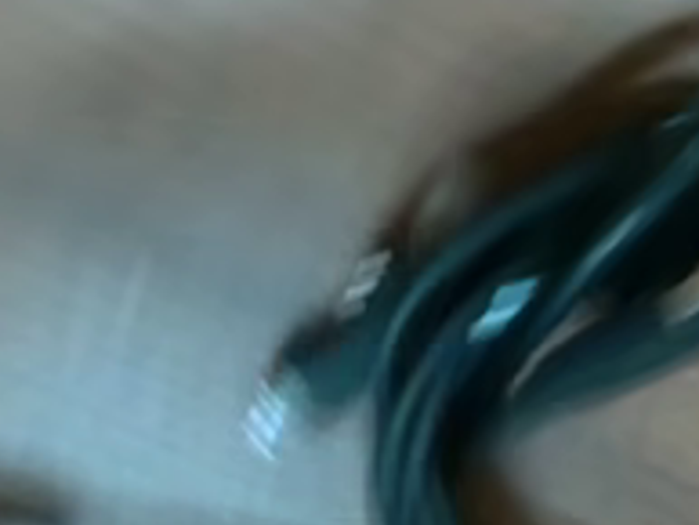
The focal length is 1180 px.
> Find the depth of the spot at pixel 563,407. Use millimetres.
183 mm
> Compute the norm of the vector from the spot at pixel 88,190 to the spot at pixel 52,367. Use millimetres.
30 mm
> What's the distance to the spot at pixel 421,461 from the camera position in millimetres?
181 mm
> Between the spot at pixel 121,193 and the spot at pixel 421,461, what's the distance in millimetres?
61 mm
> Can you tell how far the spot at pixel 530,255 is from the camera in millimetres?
171 mm
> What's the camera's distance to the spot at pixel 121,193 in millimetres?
179 mm
